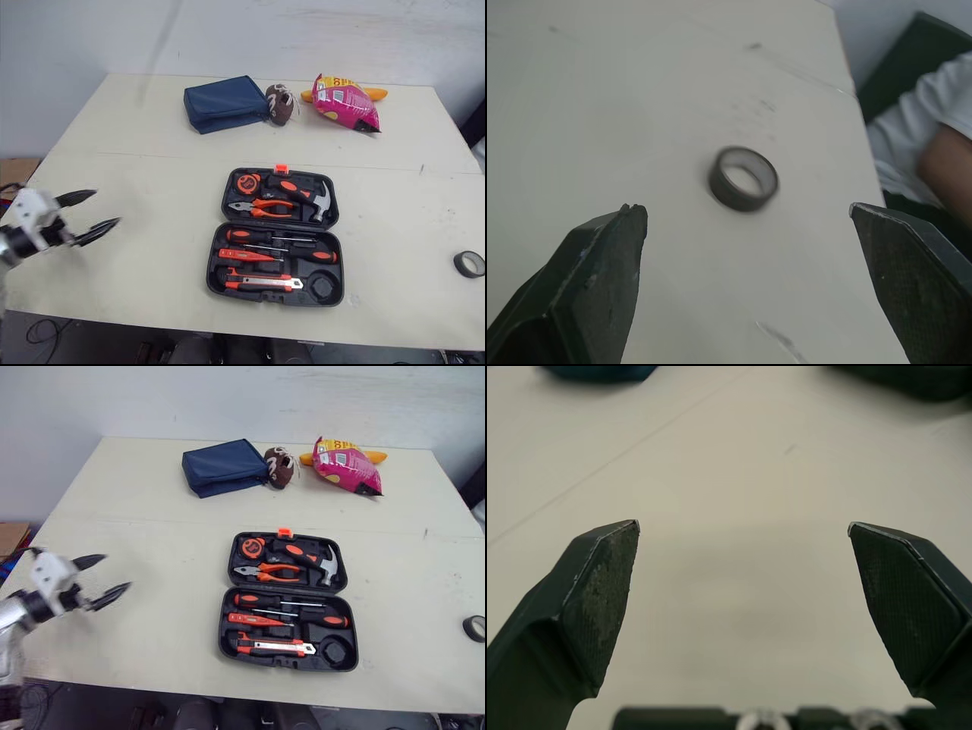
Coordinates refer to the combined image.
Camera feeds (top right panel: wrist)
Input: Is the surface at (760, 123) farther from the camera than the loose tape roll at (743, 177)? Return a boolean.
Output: true
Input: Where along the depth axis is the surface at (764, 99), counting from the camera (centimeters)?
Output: 33.8 cm
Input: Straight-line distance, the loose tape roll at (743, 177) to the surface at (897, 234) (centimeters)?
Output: 16.2 cm
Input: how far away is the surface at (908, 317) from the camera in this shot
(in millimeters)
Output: 70 mm
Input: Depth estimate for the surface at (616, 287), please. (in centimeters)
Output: 7.2 cm
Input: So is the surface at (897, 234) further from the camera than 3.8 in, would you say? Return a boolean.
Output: false
